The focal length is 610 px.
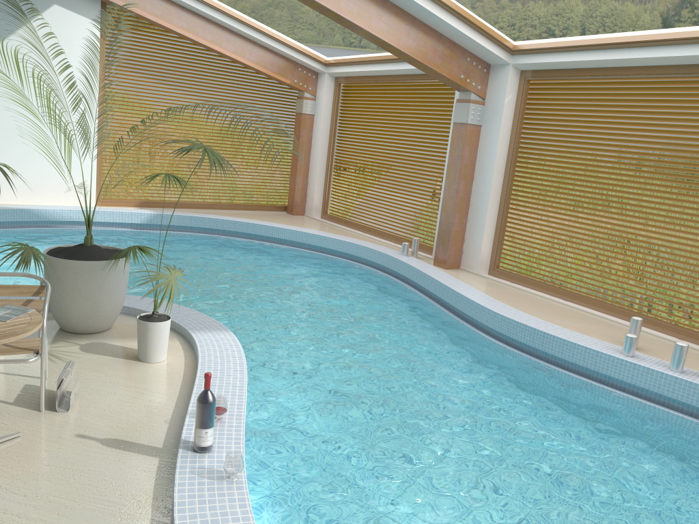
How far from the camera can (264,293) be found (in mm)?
7734

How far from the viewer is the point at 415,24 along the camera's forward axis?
792 centimetres

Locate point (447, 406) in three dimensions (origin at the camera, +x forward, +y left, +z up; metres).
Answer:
(4.97, -0.80, -1.19)

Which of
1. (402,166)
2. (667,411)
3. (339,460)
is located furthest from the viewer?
(402,166)

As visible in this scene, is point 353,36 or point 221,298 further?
point 353,36

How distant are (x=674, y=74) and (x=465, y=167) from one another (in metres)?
2.99

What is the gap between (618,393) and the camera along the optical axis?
5695mm

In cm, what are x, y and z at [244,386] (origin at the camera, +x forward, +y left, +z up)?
(412, 71, -85)

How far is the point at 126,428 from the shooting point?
3552 mm

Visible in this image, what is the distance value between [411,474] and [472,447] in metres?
0.66

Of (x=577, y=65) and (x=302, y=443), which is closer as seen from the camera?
(x=302, y=443)

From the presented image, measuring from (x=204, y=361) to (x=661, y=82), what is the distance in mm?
6204

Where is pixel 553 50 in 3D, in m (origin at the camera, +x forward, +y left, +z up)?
(7.82, -2.63, 2.74)

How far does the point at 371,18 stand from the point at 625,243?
13.9 ft

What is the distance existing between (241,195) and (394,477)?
1571 centimetres

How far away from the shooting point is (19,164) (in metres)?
10.5

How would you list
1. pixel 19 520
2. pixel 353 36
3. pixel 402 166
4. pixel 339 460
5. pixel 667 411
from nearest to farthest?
pixel 19 520 → pixel 339 460 → pixel 667 411 → pixel 402 166 → pixel 353 36

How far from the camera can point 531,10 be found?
607 inches

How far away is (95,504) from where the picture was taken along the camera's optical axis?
284 centimetres

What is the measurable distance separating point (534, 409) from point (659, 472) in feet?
3.50

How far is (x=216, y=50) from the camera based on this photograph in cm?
1154

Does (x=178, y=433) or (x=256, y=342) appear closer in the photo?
(x=178, y=433)

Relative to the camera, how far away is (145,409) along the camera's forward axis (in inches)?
150
